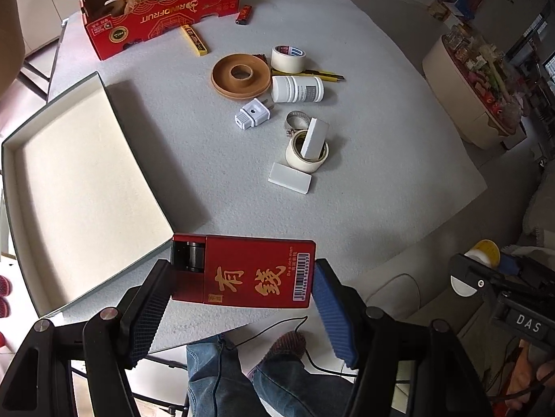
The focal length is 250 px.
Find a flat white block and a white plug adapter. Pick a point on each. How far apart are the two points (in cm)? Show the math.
Flat white block: at (291, 178), depth ~ 29.4 cm
White plug adapter: at (253, 113), depth ~ 30.6 cm
Difference in the image plane ~ 9.6 cm
Depth difference = 30.6 - 29.4 = 1.2 cm
Distance = sqrt(difference in the image plane**2 + depth difference**2) = sqrt(9.6**2 + 1.2**2) = 9.7 cm
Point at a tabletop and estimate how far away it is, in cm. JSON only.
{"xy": [348, 46], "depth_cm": 39.4}
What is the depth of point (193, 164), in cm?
29.6
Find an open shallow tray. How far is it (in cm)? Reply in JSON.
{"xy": [86, 183], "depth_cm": 27.4}
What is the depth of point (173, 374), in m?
0.66
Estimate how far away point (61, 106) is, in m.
0.30
